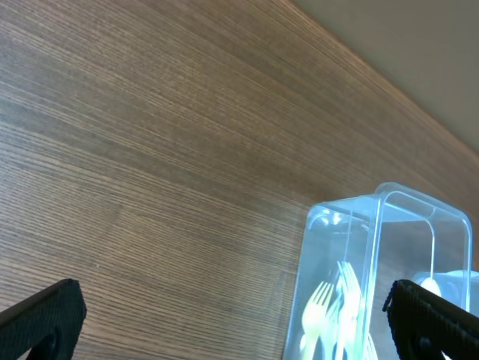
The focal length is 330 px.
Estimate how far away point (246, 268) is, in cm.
30.3
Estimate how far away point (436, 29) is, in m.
0.343
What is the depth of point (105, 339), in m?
0.242
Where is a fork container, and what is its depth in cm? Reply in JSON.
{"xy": [391, 231], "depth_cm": 39.7}
